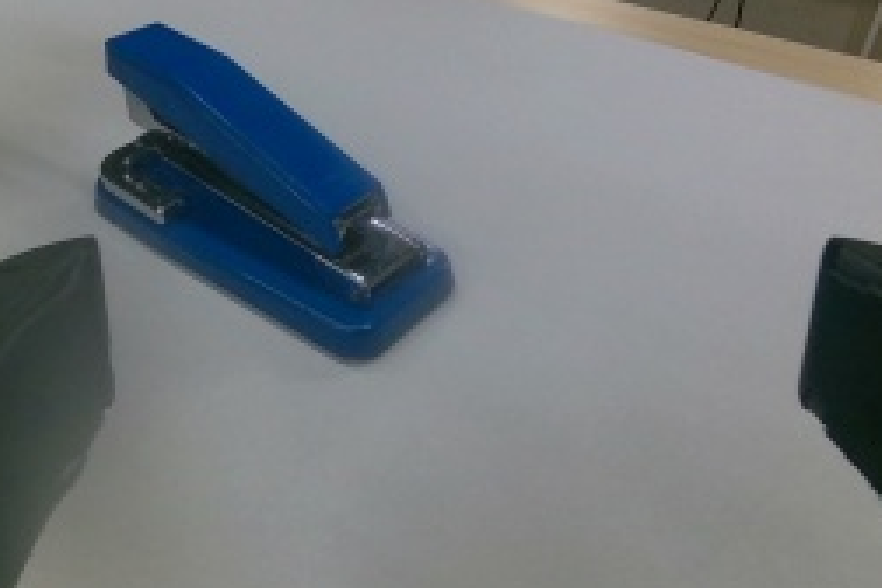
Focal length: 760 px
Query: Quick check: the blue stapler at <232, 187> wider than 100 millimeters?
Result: No.
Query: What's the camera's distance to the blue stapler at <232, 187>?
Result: Roughly 9.6 inches.
